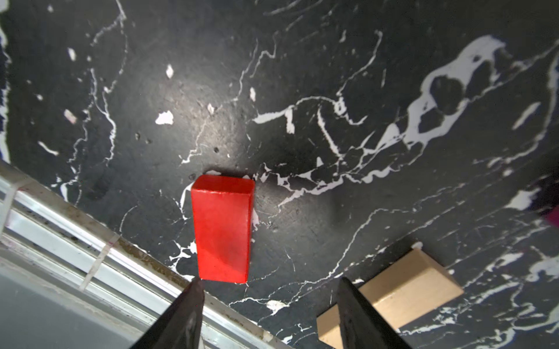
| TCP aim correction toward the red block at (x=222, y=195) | Left 2.4 cm, up 3.9 cm |
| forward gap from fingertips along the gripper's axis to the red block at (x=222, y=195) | 1.7 cm |
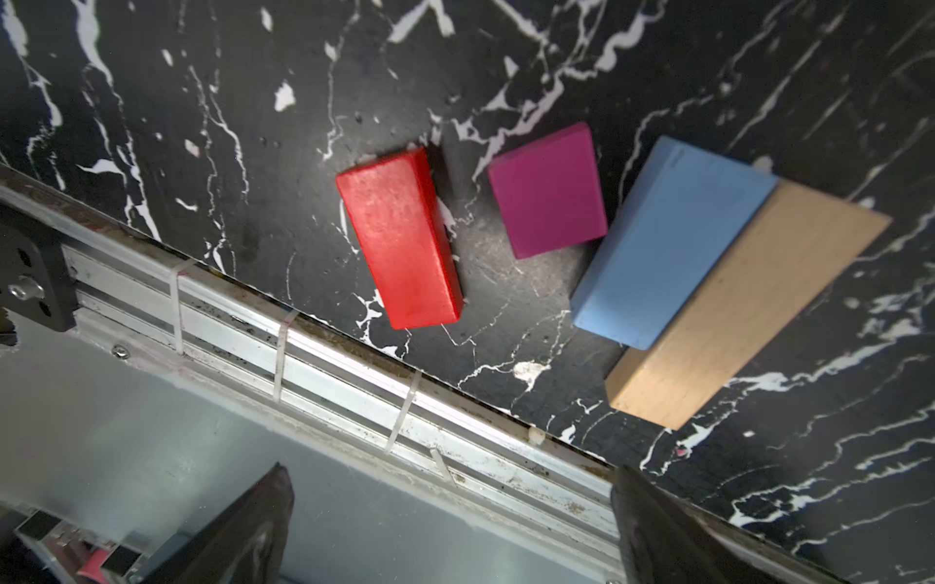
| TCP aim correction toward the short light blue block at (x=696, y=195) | Right 6.7 cm, up 7.0 cm |
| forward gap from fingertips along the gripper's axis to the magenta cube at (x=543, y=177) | 3.8 cm |
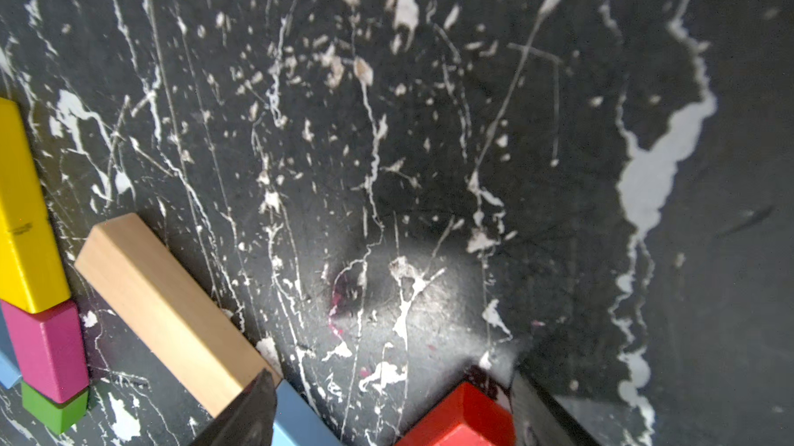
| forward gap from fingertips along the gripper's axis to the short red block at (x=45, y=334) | 4.3 cm |
